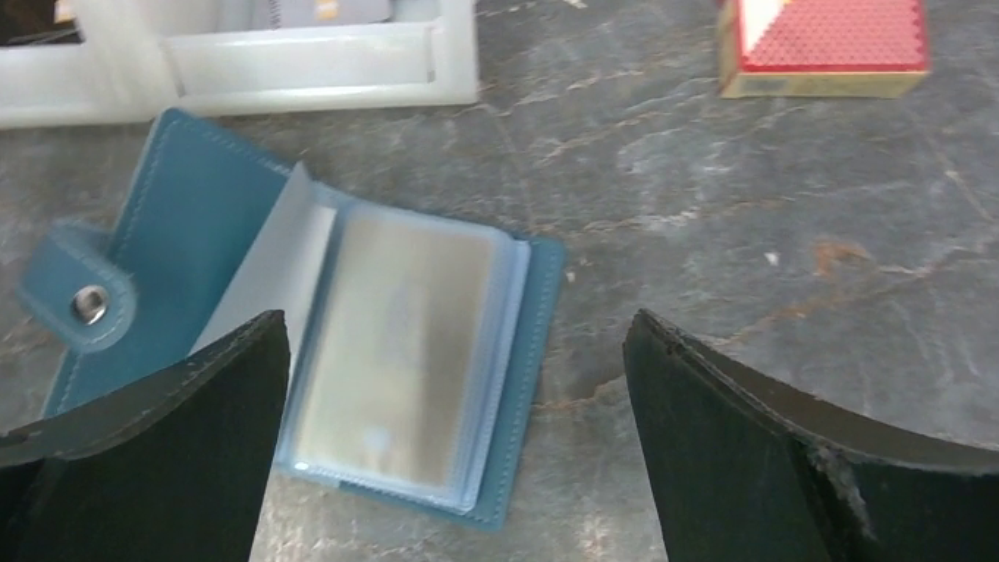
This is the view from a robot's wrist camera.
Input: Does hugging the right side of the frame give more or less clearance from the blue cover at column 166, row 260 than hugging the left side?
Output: more
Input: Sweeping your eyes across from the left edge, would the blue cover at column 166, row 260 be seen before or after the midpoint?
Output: before
